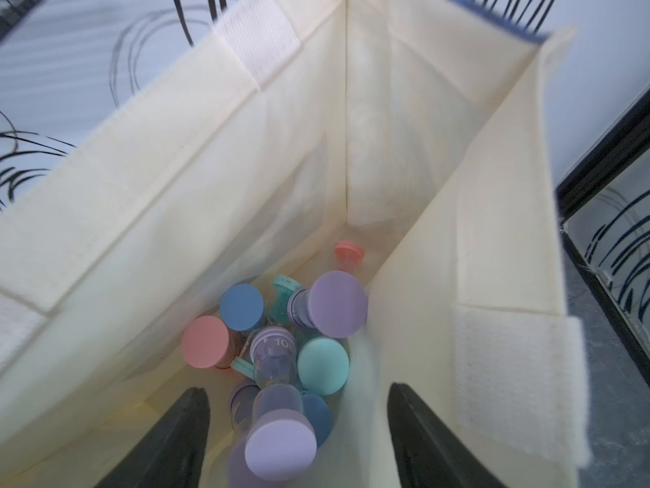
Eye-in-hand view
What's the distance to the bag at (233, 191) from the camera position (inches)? The camera is 6.1 inches from the bag at (233, 191).
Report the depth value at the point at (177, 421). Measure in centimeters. The point at (177, 421) sits about 7.2 centimeters away.
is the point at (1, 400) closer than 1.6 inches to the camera nope
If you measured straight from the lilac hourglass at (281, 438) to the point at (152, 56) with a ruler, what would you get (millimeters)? My estimate is 329 millimeters.
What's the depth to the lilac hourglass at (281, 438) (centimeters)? About 16.0 centimeters.
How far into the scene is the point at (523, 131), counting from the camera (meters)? Looks like 0.100 meters.
